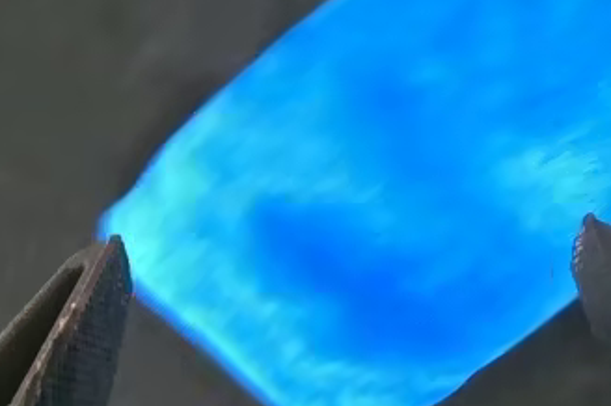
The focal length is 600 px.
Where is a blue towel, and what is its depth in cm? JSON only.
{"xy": [520, 86], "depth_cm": 14.7}
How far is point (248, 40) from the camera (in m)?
0.186
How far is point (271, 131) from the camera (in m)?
0.158
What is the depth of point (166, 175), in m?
0.171
